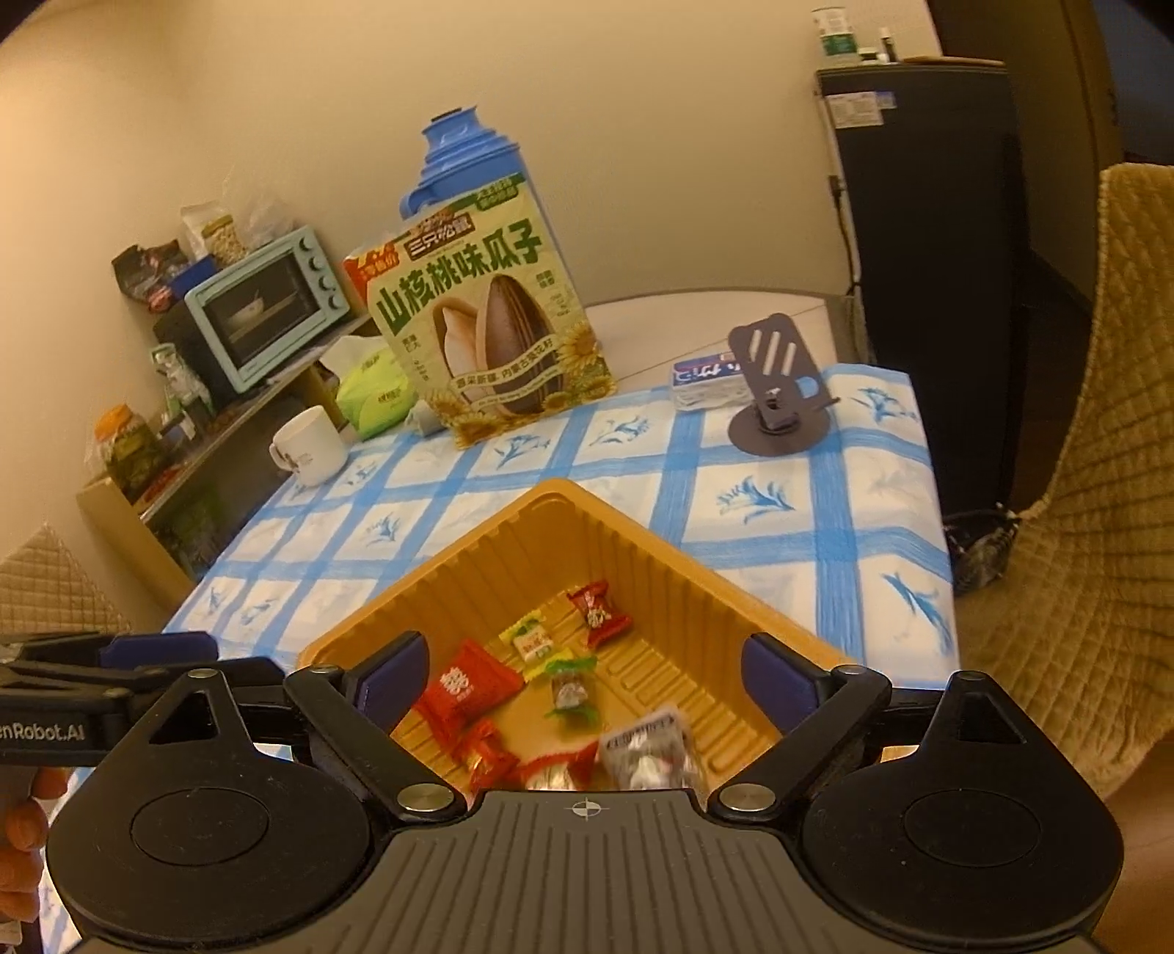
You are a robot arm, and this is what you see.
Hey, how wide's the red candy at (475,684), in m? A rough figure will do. Around 0.04 m.
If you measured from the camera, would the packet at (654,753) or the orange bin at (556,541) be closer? The packet.
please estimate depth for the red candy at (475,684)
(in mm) Around 310 mm.
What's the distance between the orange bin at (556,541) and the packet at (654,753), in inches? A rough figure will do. Around 6 in.
